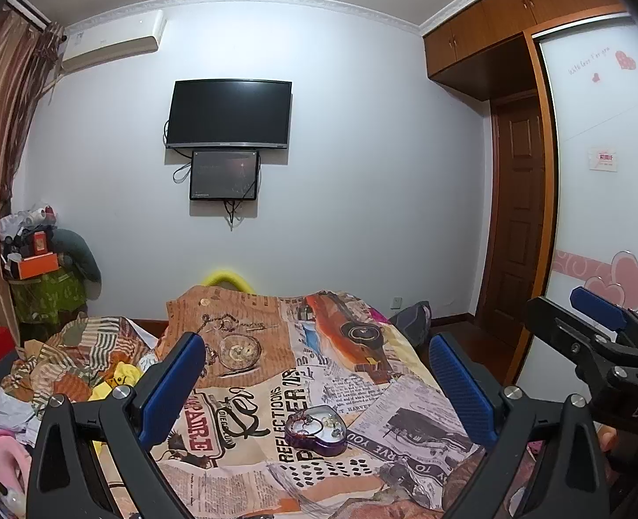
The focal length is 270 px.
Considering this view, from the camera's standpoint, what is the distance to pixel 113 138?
47.85 inches

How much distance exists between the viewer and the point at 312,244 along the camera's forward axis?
5.623 feet

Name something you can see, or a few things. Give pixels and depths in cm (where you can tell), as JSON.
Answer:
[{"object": "newspaper-print bedspread", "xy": [360, 392], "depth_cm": 51.6}, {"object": "mounted TV", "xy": [229, 113], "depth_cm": 134.3}, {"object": "smaller screen", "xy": [224, 174], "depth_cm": 141.3}, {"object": "wooden door", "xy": [519, 221], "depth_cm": 166.8}, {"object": "heart-shaped purple tin", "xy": [315, 427], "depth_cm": 37.7}, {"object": "air conditioner", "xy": [110, 40]}]

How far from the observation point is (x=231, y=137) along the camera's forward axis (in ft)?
4.523

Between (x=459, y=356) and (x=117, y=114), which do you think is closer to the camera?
(x=459, y=356)

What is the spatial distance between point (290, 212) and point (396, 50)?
1520 millimetres

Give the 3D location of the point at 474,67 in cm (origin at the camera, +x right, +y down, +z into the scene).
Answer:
(107.6, -132.4, 127.8)

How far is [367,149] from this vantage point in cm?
166.9

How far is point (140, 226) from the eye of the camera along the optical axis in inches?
55.06

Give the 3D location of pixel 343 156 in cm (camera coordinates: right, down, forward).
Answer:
(15.9, -65.9, 164.1)

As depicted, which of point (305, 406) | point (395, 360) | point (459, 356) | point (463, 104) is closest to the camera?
point (459, 356)

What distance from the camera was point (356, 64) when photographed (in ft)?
4.970

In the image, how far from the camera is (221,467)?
0.297 metres

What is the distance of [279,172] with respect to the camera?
5.122ft

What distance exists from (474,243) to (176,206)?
230.8 centimetres

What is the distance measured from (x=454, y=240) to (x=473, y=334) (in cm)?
81.8

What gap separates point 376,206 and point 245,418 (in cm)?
157.8

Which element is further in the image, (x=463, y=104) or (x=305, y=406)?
(x=463, y=104)
